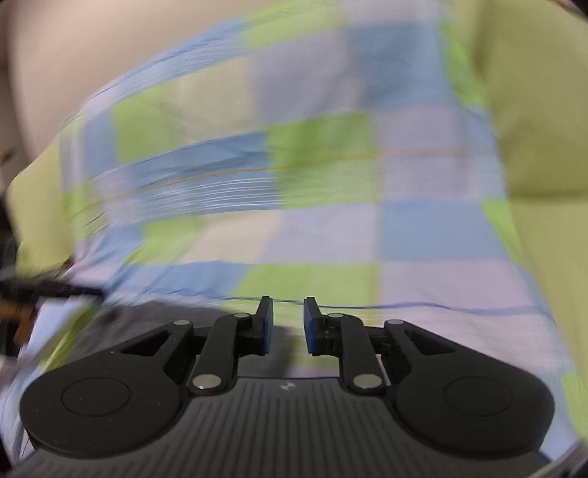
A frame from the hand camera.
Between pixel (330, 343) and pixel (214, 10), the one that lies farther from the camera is pixel (214, 10).
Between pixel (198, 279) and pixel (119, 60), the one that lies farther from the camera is pixel (119, 60).
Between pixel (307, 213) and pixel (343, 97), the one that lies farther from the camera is pixel (307, 213).
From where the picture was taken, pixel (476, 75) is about 27.9 cm away.
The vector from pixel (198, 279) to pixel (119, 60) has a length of 82.2 cm.
